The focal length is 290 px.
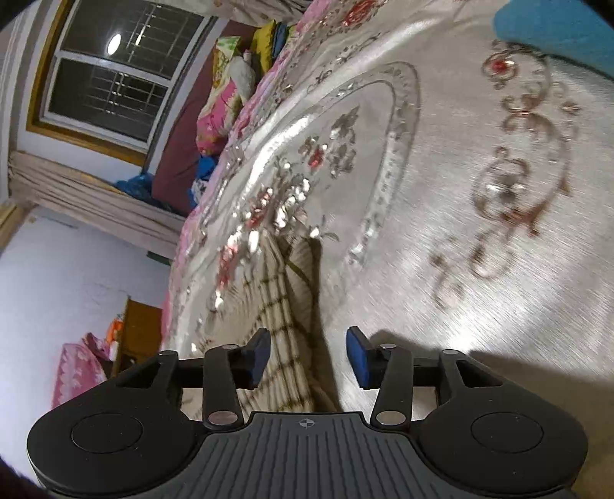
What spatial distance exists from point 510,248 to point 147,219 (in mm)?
2552

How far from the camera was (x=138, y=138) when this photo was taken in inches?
81.54

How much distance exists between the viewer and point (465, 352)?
4.59 inches

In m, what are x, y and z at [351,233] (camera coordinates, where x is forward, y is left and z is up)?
(0.225, -0.034, 0.025)

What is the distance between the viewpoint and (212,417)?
5.6 cm

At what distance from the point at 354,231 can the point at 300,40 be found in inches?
28.84

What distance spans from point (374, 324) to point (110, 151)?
2.692 m

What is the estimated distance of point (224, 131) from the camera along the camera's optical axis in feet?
4.870

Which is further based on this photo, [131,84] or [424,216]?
[131,84]

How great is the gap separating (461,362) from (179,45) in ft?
8.323

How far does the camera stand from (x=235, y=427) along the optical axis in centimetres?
5.5

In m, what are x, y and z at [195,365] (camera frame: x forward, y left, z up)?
(0.086, 0.038, -0.033)

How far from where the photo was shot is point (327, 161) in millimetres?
304

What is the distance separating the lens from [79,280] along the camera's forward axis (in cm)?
181.8

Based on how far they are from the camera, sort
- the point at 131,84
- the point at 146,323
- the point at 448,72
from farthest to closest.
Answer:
the point at 131,84
the point at 146,323
the point at 448,72

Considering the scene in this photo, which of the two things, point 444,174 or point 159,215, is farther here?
point 159,215

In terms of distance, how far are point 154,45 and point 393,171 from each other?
248.1 centimetres

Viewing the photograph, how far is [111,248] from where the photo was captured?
217.6 centimetres

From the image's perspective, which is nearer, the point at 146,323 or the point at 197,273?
the point at 197,273

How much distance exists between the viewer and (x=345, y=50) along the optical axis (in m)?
0.367

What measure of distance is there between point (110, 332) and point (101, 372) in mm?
283

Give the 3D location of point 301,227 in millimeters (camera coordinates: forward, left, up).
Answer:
(306, 7, 40)

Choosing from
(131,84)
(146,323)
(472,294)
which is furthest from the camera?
(131,84)
